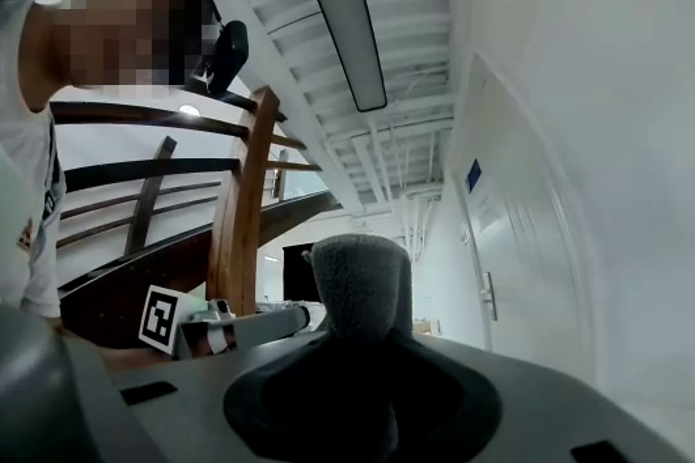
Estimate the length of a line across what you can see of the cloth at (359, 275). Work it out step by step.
Actual size: about 5.1 cm
Edges: (358, 234), (362, 338)
Size in the image = sqrt((362 - 358)^2 + (338 - 234)^2) = 104 px
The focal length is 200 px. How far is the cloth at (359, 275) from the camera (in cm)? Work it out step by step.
Depth = focal length * actual size / size in the image = 200 * 5.1 / 104 = 9.8 cm
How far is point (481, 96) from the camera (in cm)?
88.6
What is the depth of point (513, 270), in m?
0.904
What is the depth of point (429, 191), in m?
2.452
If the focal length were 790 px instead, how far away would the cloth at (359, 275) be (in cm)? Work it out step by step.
Depth = focal length * actual size / size in the image = 790 * 5.1 / 104 = 38.7 cm
